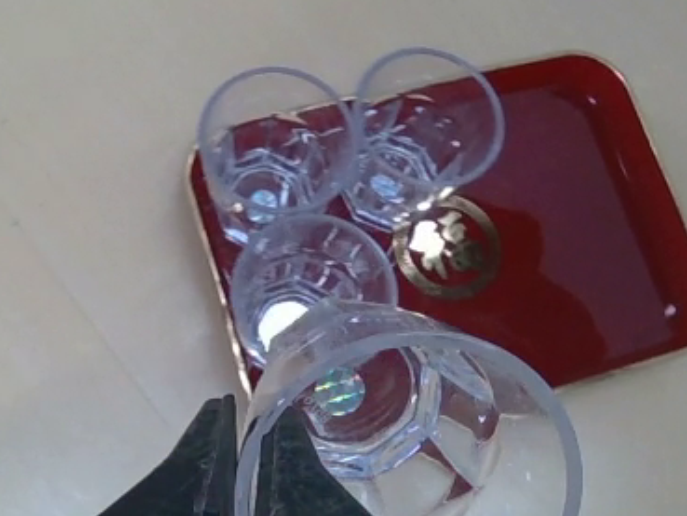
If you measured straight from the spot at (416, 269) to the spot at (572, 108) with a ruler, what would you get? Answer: 13.1 cm.
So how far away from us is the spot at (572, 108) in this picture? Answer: 41.2 cm.
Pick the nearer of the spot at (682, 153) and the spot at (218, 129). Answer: The spot at (218, 129).
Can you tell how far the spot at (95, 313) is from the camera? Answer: 32.8 cm.
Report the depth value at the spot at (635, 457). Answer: 35.8 cm.
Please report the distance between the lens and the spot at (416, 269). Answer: 36.5 cm.
